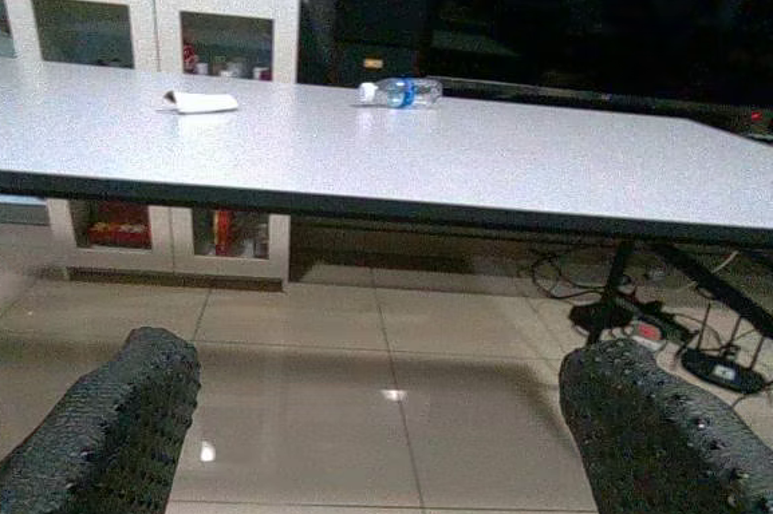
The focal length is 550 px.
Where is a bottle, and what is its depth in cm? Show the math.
Pixel: (393, 91)
Endpoints: (359, 93), (441, 93)
Span in the image = 441 - 359 = 82 px
Physical span ≈ 14.3 cm
Depth = focal length * physical span / span in the image = 550 * 14.3 / 82 = 95.9 cm
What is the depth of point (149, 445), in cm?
7.6
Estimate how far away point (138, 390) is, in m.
0.08
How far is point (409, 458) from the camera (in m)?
1.13
